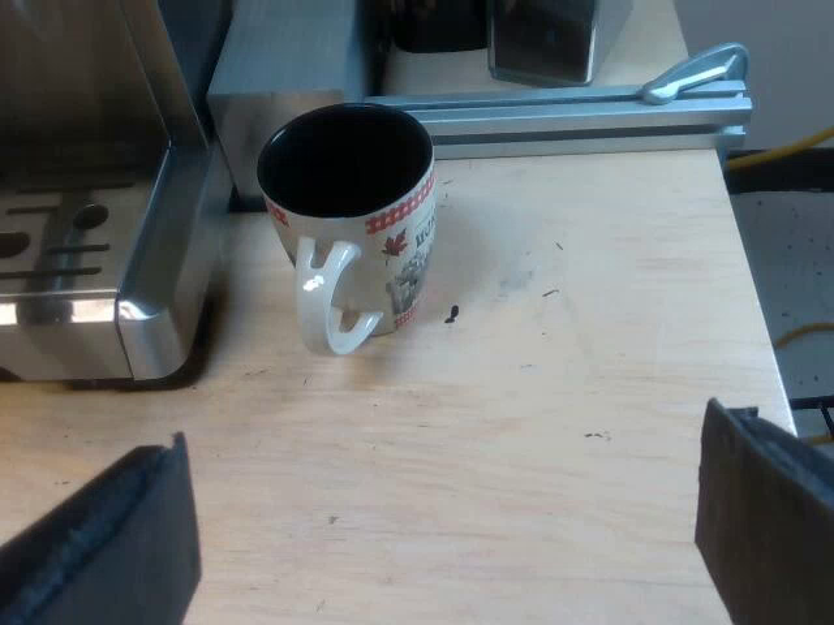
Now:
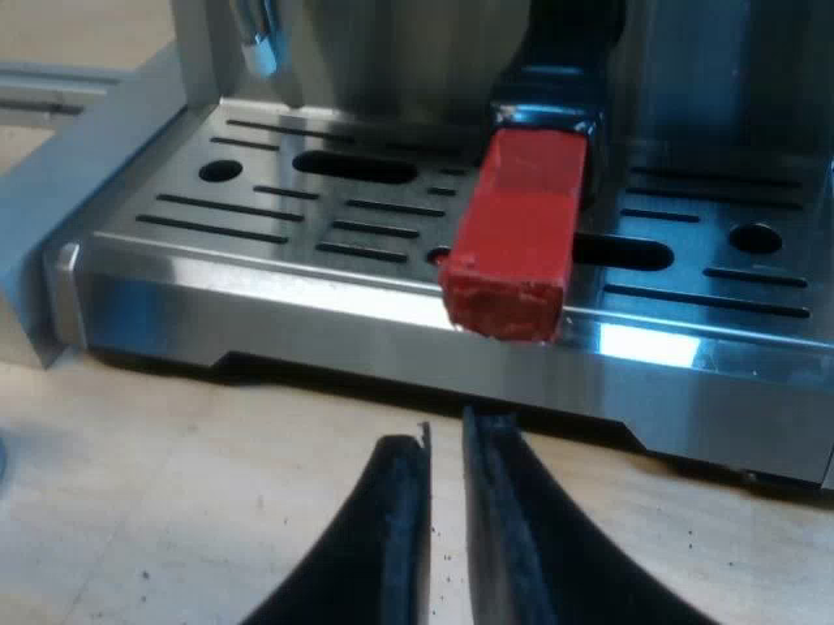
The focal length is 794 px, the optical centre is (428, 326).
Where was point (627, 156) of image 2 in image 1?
[24, 162]
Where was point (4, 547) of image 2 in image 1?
out of view
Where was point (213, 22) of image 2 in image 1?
out of view
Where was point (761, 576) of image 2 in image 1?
[106, 444]
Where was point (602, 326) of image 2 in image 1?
out of view
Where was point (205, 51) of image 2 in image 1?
out of view
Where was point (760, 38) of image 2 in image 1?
[74, 65]
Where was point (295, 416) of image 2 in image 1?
out of view
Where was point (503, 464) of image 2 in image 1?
on the gripper
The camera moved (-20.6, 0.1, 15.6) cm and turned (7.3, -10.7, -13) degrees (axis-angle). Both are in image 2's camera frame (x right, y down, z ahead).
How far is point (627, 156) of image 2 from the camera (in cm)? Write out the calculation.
Match in image 1: (24, 162)
Lens distortion: small
With the camera's turn undone = (24, 162) rotated by (-7.3, 10.7, 13) degrees = (233, 210)
Parallax in x = 233 - 627 = -394 px
Pixels from centre = 233 - 428 = -195 px
Depth = (focal length · move right - pixels from centre · move ahead) / parallax = (794 · (-20.6) - (-195) · 15.6) / (-394) = (-16356.4 - (-3042)) / (-394) = -13314.4 / (-394) = 33.8 cm
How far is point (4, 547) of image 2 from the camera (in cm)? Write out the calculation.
Match in image 1: out of view, so can't triangulate
Depth by eye ≈ 28.0 cm
